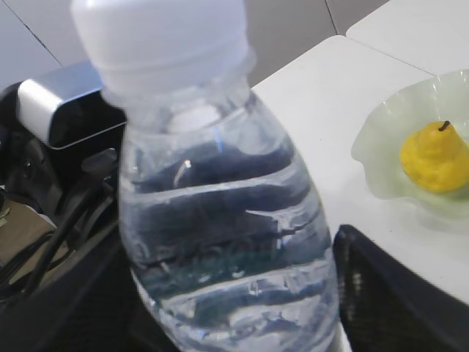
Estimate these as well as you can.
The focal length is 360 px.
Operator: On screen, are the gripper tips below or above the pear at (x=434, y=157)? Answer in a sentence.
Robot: In the photo, the gripper tips are below the pear at (x=434, y=157).
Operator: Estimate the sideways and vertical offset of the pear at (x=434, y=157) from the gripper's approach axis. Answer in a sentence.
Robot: To center the pear at (x=434, y=157) on the tool axis, the gripper moves 21.2 cm to the right and 7.7 cm down.
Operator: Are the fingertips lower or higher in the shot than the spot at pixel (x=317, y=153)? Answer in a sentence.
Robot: In the shot, the fingertips appear lower than the spot at pixel (x=317, y=153).
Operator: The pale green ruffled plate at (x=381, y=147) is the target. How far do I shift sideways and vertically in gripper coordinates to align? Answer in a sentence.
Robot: In gripper coordinates, pointing the fingers straight at the pale green ruffled plate at (x=381, y=147) calls for a shift of 19.3 cm to the right and 9.8 cm down.
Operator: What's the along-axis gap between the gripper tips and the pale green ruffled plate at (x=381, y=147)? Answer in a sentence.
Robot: The fingertips would draw level with the pale green ruffled plate at (x=381, y=147) after a forward move of 31.6 cm.
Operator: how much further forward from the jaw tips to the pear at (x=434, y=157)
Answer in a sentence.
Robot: The fingertips would draw level with the pear at (x=434, y=157) after a forward move of 23.5 cm.
